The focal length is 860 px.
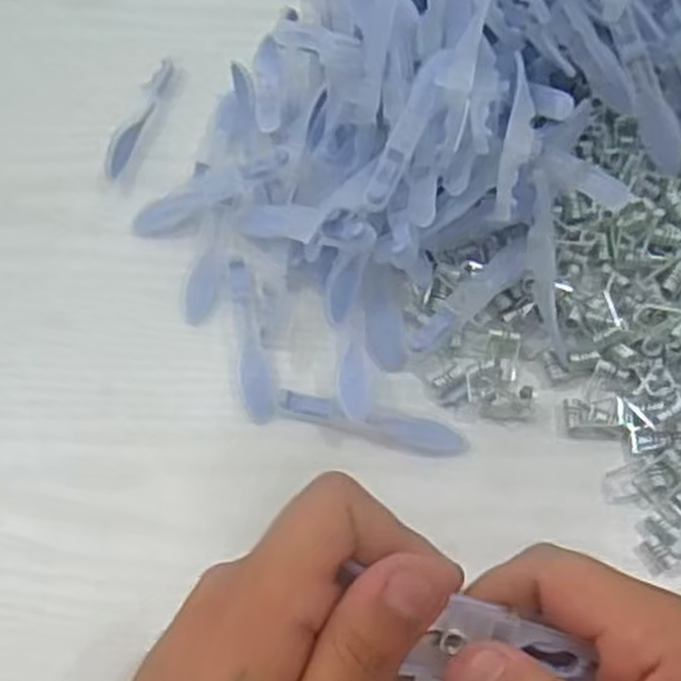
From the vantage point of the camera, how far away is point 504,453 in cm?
34.4

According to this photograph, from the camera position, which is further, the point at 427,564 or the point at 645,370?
the point at 645,370

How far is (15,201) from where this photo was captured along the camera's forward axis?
1.364 feet

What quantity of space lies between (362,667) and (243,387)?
6.40 inches

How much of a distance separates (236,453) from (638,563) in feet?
0.532

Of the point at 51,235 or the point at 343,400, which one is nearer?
the point at 343,400

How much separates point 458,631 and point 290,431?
0.133m

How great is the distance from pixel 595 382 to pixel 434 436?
7.0 cm

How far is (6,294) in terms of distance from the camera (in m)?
0.392

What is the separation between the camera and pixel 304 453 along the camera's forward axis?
0.344 meters

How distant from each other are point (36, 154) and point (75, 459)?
0.548 ft

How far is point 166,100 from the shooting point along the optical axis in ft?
1.428

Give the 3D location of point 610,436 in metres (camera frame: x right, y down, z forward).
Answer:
(0.108, 0.039, 0.343)

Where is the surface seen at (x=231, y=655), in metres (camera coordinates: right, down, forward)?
(-0.028, 0.082, 0.214)

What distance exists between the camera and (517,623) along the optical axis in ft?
0.780

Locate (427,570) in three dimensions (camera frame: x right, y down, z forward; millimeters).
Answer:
(24, 62, 227)

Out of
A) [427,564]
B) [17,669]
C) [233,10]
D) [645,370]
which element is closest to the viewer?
[427,564]

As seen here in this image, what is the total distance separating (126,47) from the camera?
1.515 ft

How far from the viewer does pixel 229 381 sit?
361 millimetres

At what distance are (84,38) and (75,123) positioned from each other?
0.056m

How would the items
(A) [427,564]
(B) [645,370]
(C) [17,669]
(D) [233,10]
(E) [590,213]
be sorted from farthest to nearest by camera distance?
1. (D) [233,10]
2. (E) [590,213]
3. (B) [645,370]
4. (C) [17,669]
5. (A) [427,564]

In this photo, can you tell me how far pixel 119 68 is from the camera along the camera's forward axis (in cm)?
45.5

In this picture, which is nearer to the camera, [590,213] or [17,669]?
[17,669]
